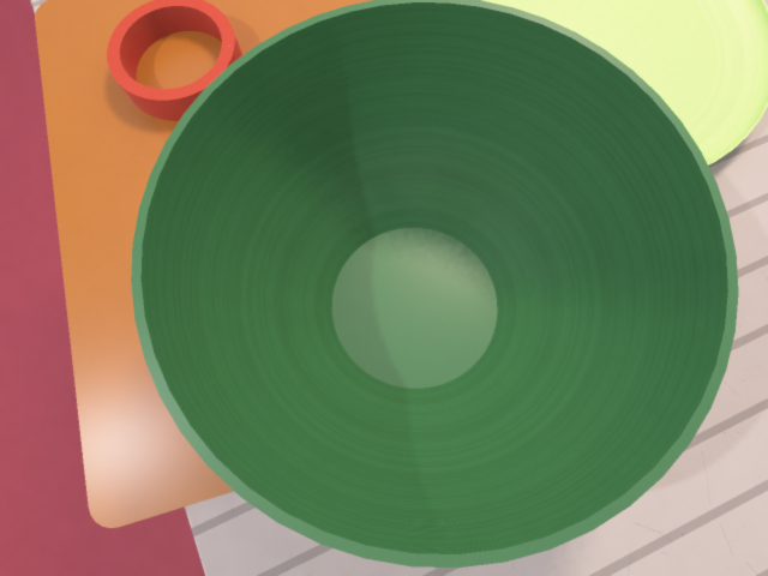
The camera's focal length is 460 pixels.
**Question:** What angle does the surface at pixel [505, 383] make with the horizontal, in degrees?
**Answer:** about 49°

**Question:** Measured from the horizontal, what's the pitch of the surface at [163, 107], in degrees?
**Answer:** about 90°

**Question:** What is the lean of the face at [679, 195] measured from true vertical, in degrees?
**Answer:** about 4°

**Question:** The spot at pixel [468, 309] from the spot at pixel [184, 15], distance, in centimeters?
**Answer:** about 31.7 centimeters

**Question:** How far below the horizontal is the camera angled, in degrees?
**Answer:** about 74°

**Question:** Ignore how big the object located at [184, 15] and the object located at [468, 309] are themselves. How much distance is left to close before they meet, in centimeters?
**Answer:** about 11.9 centimeters

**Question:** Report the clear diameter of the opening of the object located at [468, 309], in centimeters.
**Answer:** about 23.5 centimeters

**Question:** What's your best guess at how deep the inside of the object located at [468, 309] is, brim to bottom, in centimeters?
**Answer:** about 12.3 centimeters

